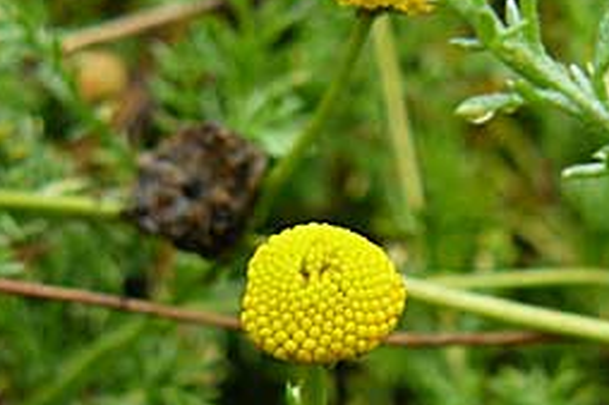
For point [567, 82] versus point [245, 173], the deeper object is point [245, 173].
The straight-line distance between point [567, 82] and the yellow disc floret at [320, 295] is 1.9 cm.
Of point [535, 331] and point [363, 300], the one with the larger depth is point [535, 331].
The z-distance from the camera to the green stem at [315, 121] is 13.0 cm.
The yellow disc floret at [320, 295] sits 11.0 cm from the camera.
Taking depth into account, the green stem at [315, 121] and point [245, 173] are 0.9 cm apart.
